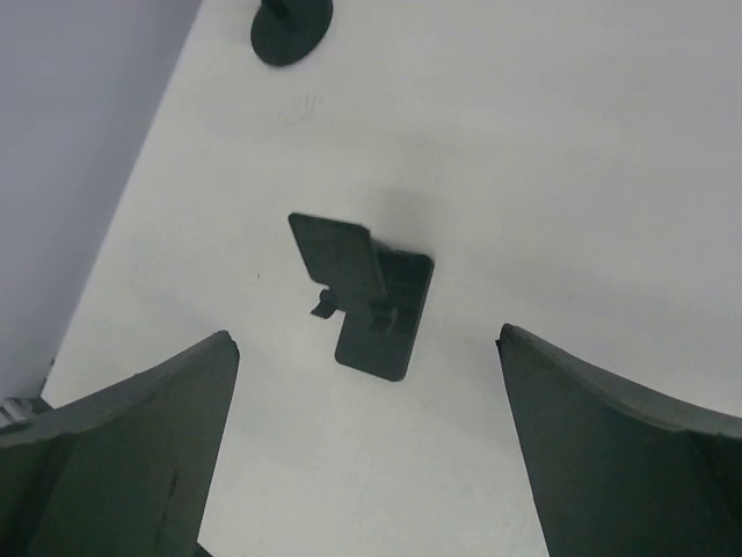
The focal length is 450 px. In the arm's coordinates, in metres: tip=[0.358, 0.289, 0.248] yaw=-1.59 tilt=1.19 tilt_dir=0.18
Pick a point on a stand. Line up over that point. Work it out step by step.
Stand: at (365, 296)
Going straight down, the gripper lands at: (504, 377)
Gap right in the picture ≈ -0.083 m
Gap up in the picture ≈ 0.058 m
Picture right, in the arm's axes = (cos(yaw), sin(yaw)) = (cos(-1.59), sin(-1.59)) = (-0.019, -1.000)
Picture up, in the arm's axes = (-sin(yaw), cos(yaw)) = (1.000, -0.019)
Move = gap right · picture right + gap up · picture up = -0.083 · (-0.019, -1.000) + 0.058 · (1.000, -0.019) = (0.060, 0.082) m
Target = tip + move = (0.358, 0.289) + (0.060, 0.082) = (0.418, 0.371) m
Distance to move = √(0.060² + 0.082²) = 0.102 m
Lined up before moving (within 0.02 m)? 0.102 ≥ 0.02, so no
